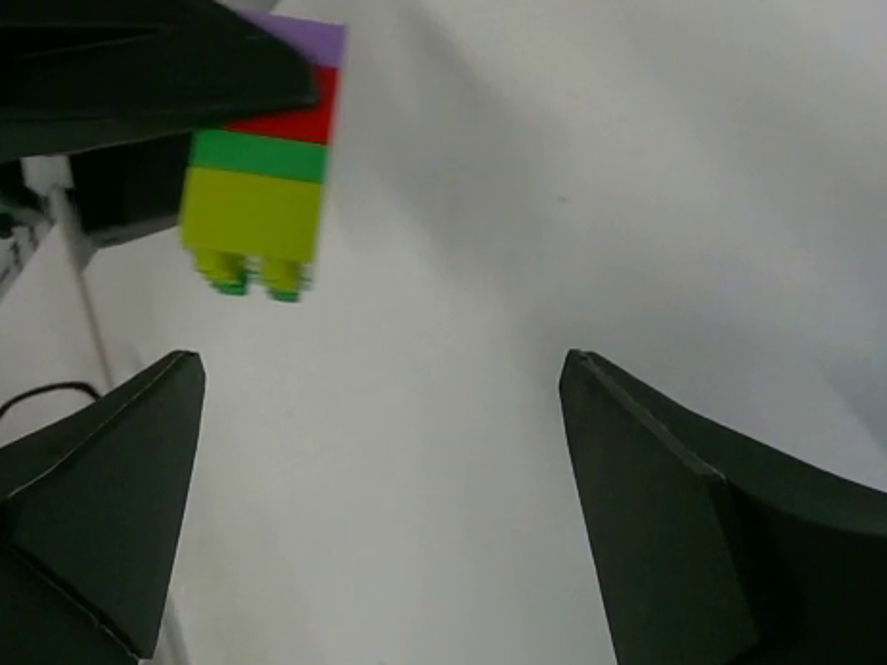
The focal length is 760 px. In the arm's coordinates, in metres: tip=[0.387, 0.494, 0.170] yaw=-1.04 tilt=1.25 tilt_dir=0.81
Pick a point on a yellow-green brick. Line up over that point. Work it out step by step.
Yellow-green brick: pixel (234, 211)
Where the gripper would land: (686, 422)
Error right in the picture ≈ -0.036 m
Error up in the picture ≈ 0.039 m
Picture right, in the arm's axes = (cos(yaw), sin(yaw)) = (cos(-1.04), sin(-1.04)) = (0.506, -0.862)
Picture up, in the arm's axes = (-sin(yaw), cos(yaw)) = (0.862, 0.506)
Move = error right × picture right + error up × picture up = -0.036 × (0.506, -0.862) + 0.039 × (0.862, 0.506) = (0.015, 0.051) m
Target = tip + move = (0.387, 0.494) + (0.015, 0.051) = (0.402, 0.545) m
Distance to move = √(0.015² + 0.051²) = 0.053 m
Lined up before the move (within 0.02 m)? 0.053 ≥ 0.02, so no
